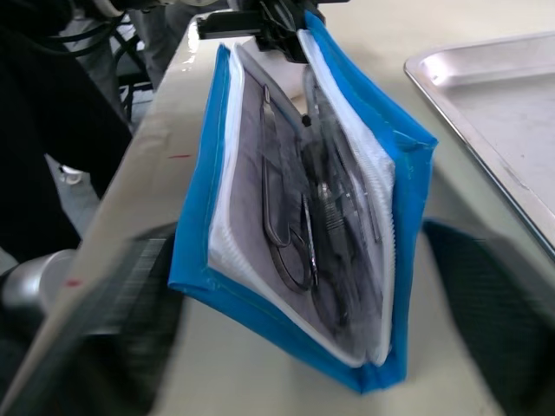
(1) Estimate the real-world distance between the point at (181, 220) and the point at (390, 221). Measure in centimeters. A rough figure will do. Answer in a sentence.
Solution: distance from the point at (181, 220) to the point at (390, 221) is roughly 5 cm
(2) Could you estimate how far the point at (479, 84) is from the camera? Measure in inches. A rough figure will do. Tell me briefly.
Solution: The point at (479, 84) is at a depth of 10 in.
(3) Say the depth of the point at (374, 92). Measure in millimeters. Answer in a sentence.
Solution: The camera is separated from the point at (374, 92) by 100 mm.
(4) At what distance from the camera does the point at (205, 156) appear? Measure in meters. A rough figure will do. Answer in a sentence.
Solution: In this image, the depth of the point at (205, 156) is roughly 0.10 m.
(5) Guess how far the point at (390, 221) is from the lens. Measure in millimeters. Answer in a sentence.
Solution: The range from the camera to the point at (390, 221) is 77 mm.
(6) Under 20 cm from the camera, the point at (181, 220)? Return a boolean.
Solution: True
